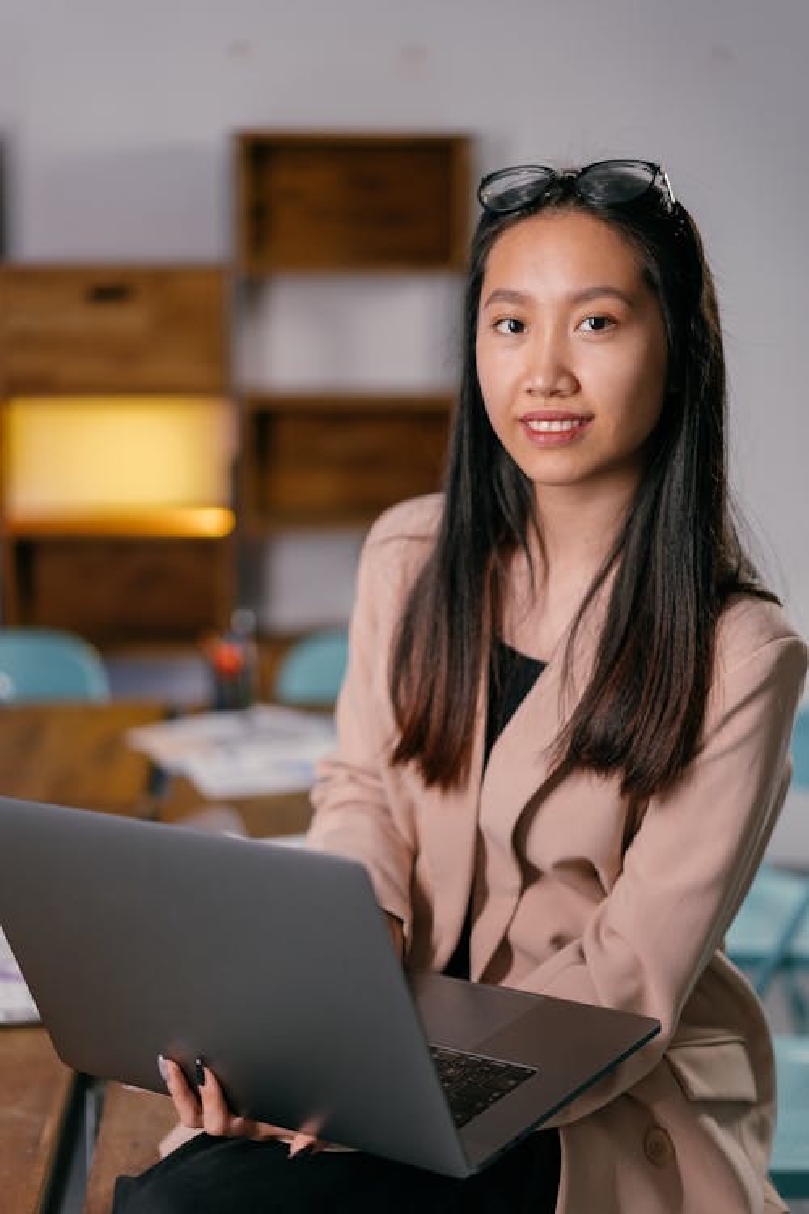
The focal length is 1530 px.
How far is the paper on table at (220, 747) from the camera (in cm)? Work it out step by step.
Edges: (131, 747), (333, 725)
True size ≈ 33.7 cm
Size in the image = √((333 - 131)² + (747 - 725)²) = 203 px
Depth = focal length × true size / size in the image = 1530 × 33.7 / 203 = 254.0 cm
